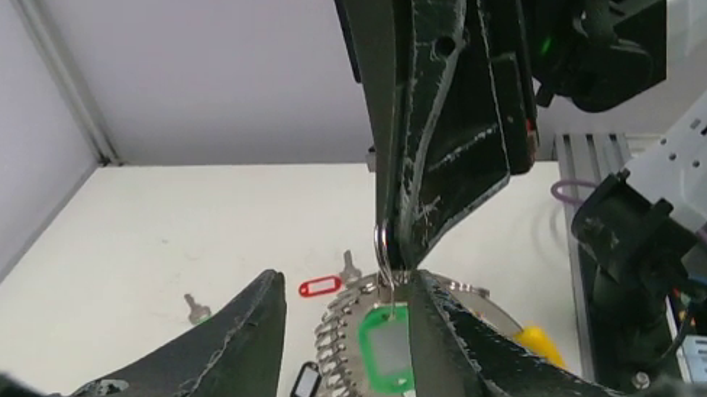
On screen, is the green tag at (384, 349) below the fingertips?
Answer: Yes.
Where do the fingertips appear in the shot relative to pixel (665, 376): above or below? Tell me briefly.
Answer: In the shot, the fingertips are above pixel (665, 376).
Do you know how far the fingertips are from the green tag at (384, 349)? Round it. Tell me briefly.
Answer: About 5cm.
